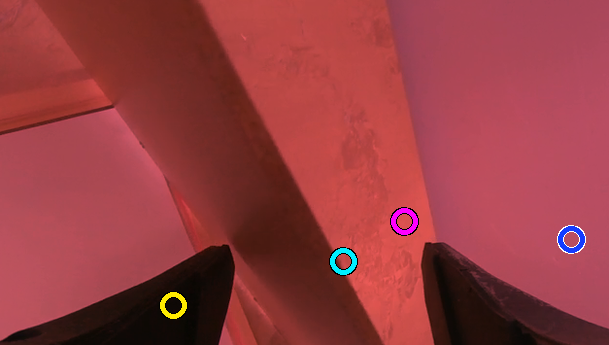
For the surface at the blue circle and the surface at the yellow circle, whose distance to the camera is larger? surface at the blue circle
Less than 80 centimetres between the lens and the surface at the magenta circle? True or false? True
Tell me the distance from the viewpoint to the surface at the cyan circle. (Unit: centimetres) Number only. 51.9
